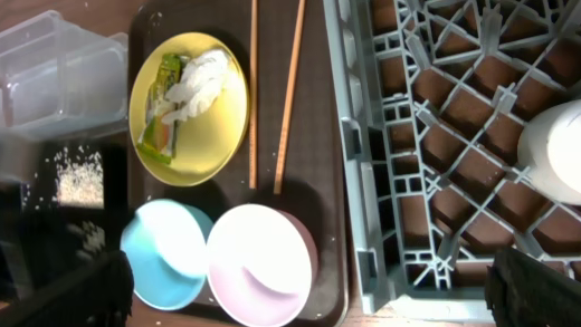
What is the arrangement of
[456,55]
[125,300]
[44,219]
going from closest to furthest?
[125,300]
[44,219]
[456,55]

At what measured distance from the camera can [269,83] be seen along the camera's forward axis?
15.70 inches

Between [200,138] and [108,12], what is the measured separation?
0.879 ft

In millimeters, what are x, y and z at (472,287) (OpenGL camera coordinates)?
(154, -105, -305)

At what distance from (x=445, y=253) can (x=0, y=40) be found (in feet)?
1.962

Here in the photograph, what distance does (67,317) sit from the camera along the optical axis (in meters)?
0.078

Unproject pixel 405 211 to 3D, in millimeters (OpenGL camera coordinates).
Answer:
(105, -44, -331)

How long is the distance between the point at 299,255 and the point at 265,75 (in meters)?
0.197

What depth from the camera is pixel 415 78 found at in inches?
12.64

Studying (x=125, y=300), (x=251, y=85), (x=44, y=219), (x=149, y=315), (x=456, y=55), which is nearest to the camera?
(x=125, y=300)

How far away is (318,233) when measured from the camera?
0.371 m

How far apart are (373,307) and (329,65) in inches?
9.04

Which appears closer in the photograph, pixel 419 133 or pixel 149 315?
pixel 419 133

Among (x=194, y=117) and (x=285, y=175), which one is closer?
(x=285, y=175)

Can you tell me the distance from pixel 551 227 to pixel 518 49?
0.145m

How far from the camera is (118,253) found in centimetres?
9.8

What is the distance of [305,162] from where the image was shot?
378mm

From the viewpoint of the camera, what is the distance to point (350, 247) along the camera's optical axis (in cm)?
35.6

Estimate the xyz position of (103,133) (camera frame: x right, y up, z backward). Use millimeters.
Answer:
(-266, 43, -522)

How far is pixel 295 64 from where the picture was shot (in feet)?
1.248

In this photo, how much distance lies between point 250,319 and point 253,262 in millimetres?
58

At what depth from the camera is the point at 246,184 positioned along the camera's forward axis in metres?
0.413

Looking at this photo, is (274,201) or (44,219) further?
(274,201)
